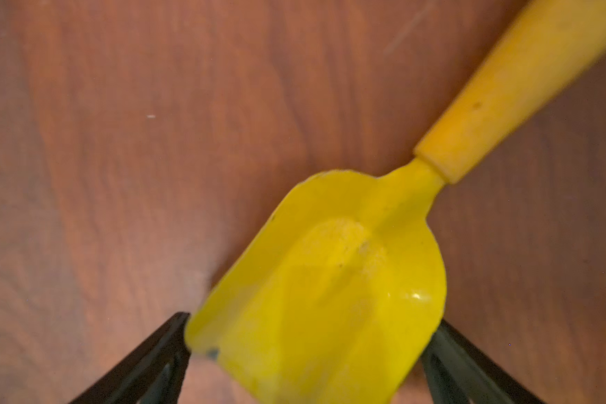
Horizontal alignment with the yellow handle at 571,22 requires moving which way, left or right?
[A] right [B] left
[A] right
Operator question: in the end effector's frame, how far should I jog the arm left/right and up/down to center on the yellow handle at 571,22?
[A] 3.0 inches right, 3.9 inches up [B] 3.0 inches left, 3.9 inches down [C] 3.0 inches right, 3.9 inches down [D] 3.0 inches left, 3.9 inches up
[A] 3.0 inches right, 3.9 inches up
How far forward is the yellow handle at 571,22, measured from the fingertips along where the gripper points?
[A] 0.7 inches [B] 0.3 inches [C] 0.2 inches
[A] 0.7 inches
